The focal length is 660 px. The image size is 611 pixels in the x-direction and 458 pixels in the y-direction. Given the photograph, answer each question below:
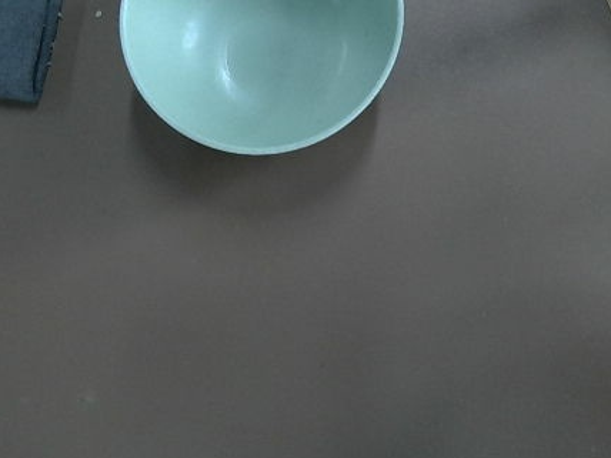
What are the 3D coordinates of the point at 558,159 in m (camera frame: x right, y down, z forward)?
(0.133, -0.037, 0.344)

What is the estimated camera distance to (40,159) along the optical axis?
14.51 inches

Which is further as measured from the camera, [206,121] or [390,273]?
[390,273]

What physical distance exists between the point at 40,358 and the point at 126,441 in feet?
0.21

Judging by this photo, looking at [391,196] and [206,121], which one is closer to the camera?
[206,121]

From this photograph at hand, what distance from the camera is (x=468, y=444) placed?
337 millimetres

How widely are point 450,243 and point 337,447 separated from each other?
11.9 cm

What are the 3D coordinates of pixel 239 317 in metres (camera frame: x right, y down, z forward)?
(-0.035, 0.046, 0.352)

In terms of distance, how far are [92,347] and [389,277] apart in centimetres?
16.2

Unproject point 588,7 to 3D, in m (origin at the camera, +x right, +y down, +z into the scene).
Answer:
(0.153, -0.120, 0.348)

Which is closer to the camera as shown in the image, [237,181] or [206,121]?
[206,121]

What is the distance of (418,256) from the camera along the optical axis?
34.6cm

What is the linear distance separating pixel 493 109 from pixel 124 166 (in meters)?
0.20

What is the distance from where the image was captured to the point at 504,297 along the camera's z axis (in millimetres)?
341

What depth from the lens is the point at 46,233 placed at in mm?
365

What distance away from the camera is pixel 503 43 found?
351mm

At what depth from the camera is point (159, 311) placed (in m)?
0.36

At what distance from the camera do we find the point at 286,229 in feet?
1.16

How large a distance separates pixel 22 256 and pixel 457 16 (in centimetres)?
27.2

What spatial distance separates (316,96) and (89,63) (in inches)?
5.21

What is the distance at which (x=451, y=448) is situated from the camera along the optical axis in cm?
33.8
